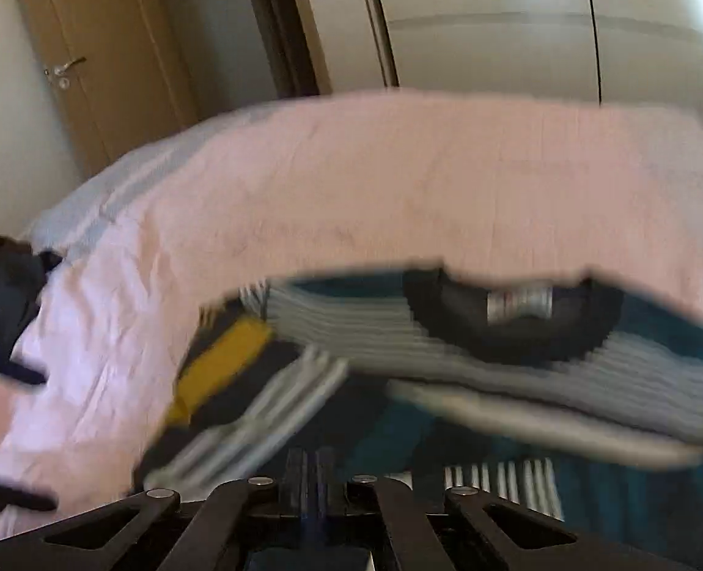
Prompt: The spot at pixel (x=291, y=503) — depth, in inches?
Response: 3.5 inches.

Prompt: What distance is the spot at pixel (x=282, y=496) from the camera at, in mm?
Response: 91 millimetres.

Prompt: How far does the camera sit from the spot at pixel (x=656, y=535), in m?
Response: 0.169 metres.

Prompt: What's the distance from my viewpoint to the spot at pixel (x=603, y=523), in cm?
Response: 18.4 centimetres.

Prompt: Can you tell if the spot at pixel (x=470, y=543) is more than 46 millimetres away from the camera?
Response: Yep.

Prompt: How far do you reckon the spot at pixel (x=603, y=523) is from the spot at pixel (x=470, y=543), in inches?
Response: 6.9 inches.

